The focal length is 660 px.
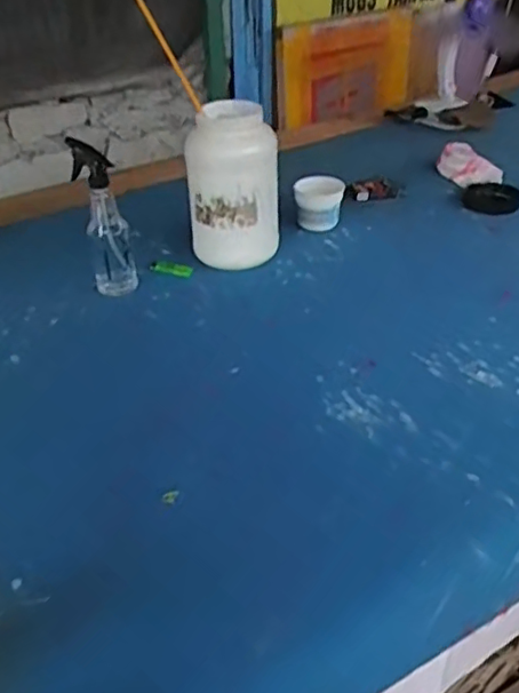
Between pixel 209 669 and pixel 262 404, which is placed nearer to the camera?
pixel 209 669

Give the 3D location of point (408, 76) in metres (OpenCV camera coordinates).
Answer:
(0.419, -0.762, 1.883)

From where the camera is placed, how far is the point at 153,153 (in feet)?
5.717

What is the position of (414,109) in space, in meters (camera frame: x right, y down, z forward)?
(0.395, -0.607, 1.711)

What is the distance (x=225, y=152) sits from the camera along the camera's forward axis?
3.333 feet

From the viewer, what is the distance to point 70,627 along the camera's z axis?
0.615 meters

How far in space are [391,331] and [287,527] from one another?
38.9cm

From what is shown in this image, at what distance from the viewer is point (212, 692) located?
0.590 meters

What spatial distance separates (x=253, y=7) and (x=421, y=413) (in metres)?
1.287

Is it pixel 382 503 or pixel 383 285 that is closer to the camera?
pixel 382 503

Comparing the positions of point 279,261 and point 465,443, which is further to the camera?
point 279,261

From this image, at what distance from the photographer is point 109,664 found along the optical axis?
59.2 cm

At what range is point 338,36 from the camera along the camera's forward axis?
171.9 centimetres

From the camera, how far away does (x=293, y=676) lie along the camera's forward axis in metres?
0.597

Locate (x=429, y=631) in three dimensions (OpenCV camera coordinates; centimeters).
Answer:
(15.8, 26.6, 61.8)

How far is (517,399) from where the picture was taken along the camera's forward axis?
2.805 feet

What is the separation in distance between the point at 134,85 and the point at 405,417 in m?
1.172

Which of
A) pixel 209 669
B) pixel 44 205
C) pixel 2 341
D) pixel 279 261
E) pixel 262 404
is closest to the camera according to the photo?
pixel 209 669

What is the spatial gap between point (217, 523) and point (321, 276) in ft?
1.757

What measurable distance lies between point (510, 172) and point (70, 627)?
4.099 ft

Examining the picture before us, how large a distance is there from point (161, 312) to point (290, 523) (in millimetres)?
444

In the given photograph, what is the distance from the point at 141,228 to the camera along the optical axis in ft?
4.243

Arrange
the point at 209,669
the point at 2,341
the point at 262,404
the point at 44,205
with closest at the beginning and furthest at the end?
the point at 209,669 → the point at 262,404 → the point at 2,341 → the point at 44,205
